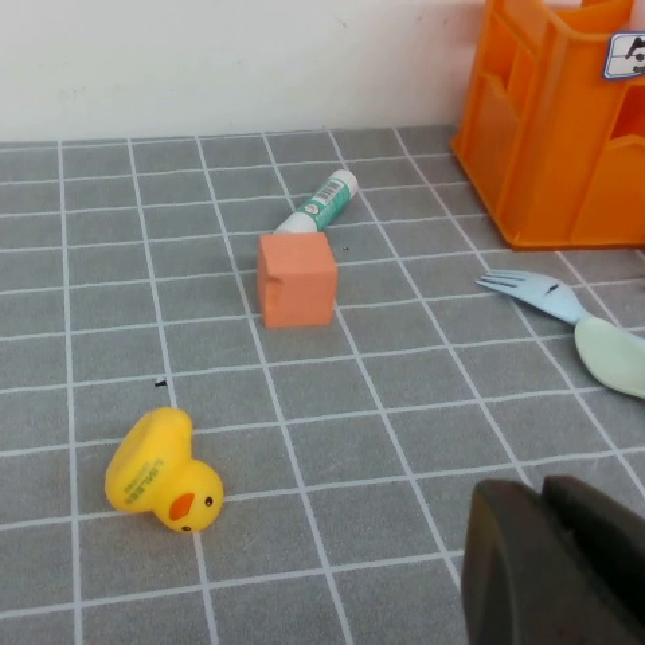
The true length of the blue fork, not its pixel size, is 6 cm.
